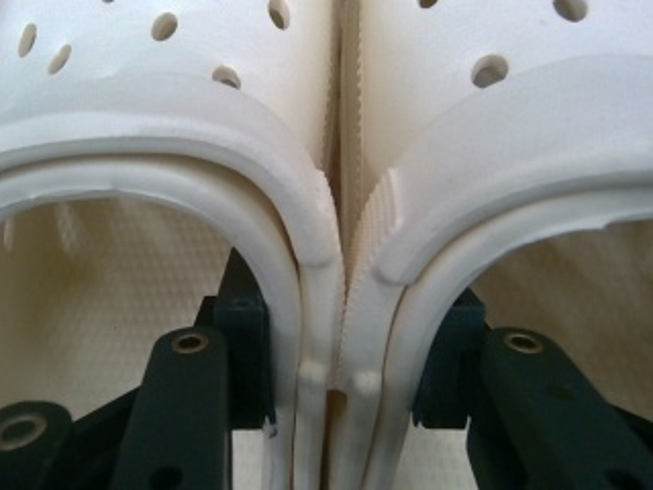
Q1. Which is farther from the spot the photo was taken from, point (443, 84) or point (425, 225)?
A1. point (443, 84)

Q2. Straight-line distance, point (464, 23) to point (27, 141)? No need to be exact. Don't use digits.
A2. eighty-six millimetres

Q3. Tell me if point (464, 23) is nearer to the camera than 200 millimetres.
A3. yes

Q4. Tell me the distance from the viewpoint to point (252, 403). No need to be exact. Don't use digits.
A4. seventy-nine millimetres

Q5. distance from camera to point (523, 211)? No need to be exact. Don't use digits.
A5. sixty-seven millimetres

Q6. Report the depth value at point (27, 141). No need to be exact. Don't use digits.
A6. sixty-six millimetres

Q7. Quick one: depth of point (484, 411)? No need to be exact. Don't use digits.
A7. seventy-three millimetres

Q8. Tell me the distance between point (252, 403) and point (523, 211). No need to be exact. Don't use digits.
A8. fifty-five millimetres

